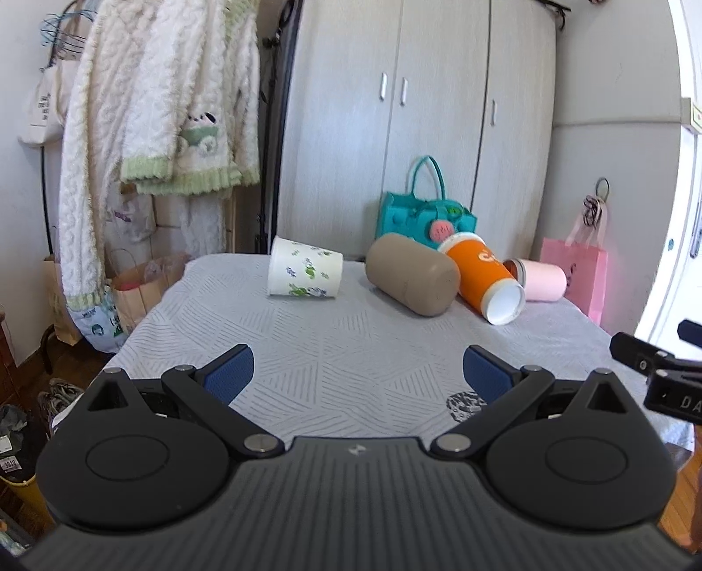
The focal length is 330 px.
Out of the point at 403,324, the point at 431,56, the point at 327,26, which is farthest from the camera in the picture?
the point at 431,56

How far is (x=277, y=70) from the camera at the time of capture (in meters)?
1.07

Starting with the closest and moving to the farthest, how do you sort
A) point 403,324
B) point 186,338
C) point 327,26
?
point 186,338 < point 403,324 < point 327,26

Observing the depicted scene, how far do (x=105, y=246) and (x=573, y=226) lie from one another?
1900 mm

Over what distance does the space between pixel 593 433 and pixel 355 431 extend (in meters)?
0.17

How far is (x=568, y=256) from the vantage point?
3.086 ft

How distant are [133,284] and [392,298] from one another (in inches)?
36.27

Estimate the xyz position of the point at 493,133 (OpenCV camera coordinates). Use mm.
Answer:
(514, -509, 1060)

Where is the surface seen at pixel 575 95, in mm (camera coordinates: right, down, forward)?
(873, -690, 934)

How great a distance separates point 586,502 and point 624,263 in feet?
3.46

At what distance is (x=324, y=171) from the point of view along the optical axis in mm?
1030

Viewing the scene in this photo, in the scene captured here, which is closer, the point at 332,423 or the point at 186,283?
the point at 332,423

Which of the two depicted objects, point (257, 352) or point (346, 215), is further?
point (346, 215)

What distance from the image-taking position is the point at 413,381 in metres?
0.26

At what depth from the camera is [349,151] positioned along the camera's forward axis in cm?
101.9

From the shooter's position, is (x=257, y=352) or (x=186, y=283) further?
(x=186, y=283)

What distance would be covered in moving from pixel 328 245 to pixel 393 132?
44.2 centimetres

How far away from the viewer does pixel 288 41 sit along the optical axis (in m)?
0.87

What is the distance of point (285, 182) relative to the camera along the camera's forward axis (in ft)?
3.35

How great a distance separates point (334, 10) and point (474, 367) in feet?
3.77

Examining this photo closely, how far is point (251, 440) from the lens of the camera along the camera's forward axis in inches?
2.36

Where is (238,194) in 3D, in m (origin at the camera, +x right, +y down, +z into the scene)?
(-0.430, -0.284, 1.148)

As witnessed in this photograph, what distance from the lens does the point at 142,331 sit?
25.1cm
